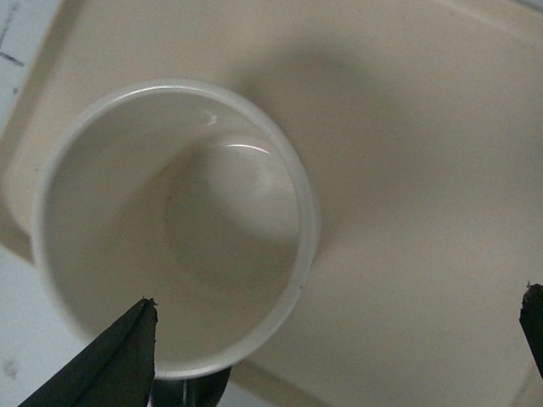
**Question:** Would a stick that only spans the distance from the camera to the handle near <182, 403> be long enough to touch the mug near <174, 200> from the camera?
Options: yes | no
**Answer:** no

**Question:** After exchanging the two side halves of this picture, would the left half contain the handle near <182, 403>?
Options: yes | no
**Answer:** no

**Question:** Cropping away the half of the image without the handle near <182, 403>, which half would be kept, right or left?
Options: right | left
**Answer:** left

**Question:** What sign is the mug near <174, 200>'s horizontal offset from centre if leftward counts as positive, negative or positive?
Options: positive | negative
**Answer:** positive

